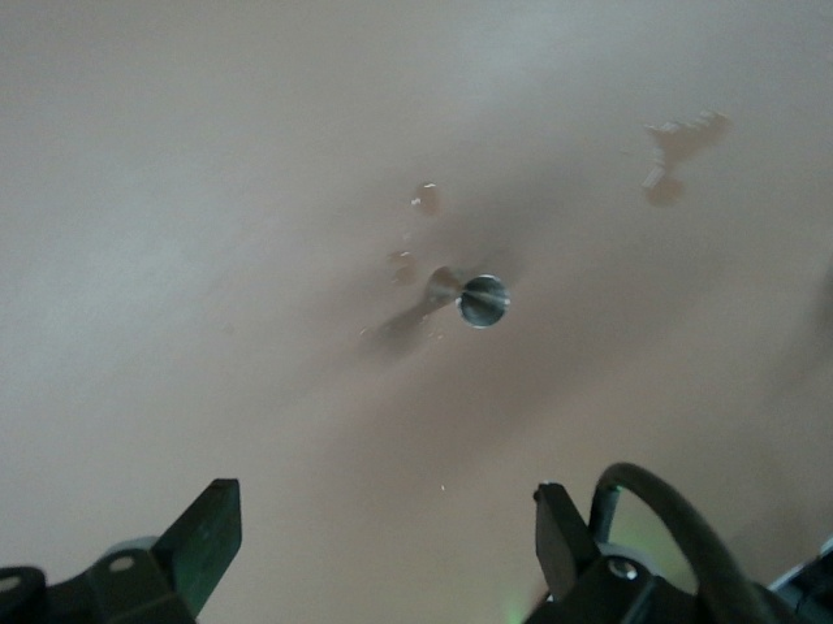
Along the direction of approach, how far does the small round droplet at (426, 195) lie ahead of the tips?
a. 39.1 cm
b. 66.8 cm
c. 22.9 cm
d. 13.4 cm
a. 39.1 cm

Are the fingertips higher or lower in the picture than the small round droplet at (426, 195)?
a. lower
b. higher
a. lower

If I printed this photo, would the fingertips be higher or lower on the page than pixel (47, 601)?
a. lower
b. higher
b. higher

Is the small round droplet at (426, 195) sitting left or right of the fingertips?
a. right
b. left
a. right

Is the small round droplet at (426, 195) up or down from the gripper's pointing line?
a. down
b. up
b. up

